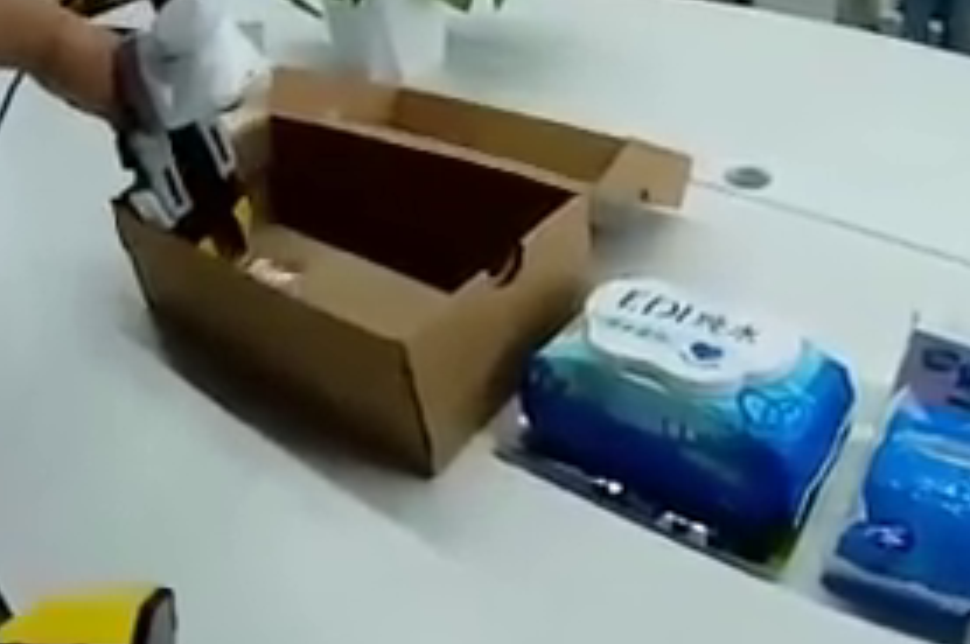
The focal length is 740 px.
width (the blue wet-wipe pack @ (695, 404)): 10.1 cm
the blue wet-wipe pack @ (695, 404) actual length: 14.2 cm
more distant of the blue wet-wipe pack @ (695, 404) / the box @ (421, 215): The box
